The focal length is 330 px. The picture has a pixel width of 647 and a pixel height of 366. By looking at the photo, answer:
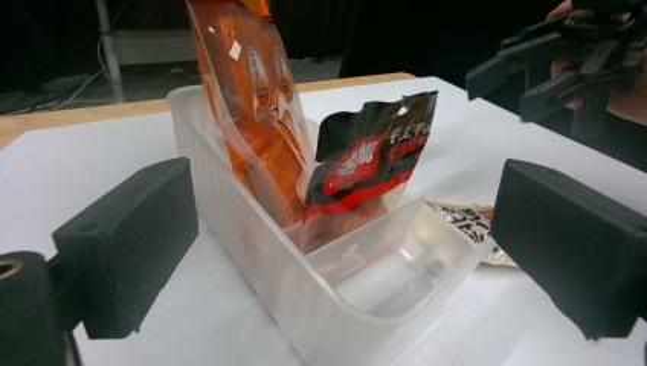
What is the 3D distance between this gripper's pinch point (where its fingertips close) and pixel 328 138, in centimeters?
4.5

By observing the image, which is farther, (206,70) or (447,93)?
(447,93)

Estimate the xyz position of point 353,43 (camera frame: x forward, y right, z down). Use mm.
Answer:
(1587, 143, -672)

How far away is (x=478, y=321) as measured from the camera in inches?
9.76

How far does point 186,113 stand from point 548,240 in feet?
0.858

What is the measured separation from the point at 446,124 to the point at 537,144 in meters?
0.157

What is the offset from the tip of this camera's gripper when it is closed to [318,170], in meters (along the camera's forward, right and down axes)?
(0.051, -0.007, -0.002)

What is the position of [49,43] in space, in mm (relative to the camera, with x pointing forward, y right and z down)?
(1599, -1332, -681)

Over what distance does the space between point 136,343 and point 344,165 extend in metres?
0.161

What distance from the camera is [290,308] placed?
181mm

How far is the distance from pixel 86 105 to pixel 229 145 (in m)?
1.817

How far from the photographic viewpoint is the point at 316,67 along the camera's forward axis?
8.352ft

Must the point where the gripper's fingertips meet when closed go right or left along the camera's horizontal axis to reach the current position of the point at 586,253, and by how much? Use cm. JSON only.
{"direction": "right", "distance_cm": 5.1}

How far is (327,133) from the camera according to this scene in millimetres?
148

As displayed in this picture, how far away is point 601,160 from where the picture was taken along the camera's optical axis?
0.526m

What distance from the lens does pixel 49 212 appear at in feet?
0.849

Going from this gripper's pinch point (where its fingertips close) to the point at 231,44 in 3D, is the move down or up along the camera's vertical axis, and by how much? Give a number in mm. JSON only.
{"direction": "up", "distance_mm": 68}

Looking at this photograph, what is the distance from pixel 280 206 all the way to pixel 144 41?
5.591 feet

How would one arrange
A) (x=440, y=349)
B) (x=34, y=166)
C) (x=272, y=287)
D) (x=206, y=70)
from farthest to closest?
(x=34, y=166) > (x=440, y=349) > (x=272, y=287) > (x=206, y=70)

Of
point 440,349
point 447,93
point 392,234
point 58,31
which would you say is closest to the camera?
point 440,349

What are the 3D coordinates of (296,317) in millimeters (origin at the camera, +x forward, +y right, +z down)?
(179, -14, 73)

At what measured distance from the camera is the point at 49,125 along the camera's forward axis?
1.181 ft

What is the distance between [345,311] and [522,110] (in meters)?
0.197

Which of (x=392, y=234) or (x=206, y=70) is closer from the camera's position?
(x=206, y=70)

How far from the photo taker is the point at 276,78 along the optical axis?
24.4cm

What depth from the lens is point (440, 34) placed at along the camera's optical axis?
4.021ft

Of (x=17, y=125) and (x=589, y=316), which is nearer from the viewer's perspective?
(x=589, y=316)
